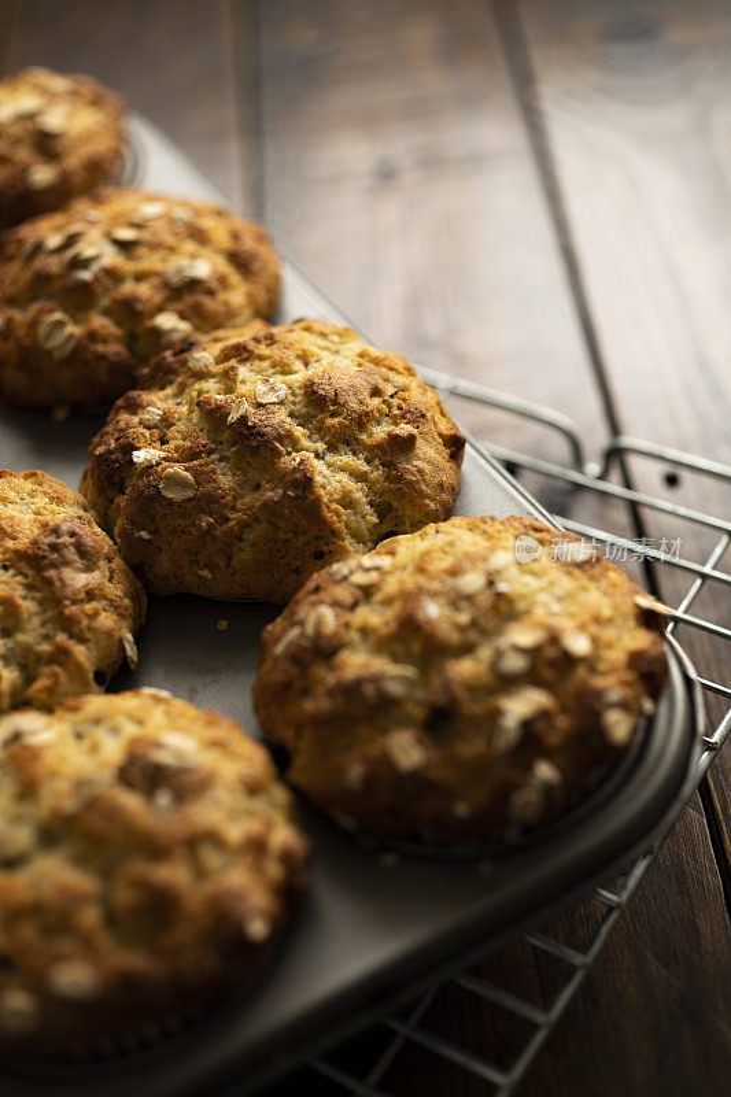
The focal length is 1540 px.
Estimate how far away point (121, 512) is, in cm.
36.7
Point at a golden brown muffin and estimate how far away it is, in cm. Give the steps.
Location: (460, 682)
Edges: (262, 723), (661, 641)
Apparent span = √((661 - 262)² + (723 - 641)²) = 407 px
Physical span ≈ 8.3 cm
Depth = focal length · physical span / apparent span = 1540 · 8.3 / 407 = 31.4 cm
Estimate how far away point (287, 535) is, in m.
0.353
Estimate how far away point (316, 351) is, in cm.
38.0
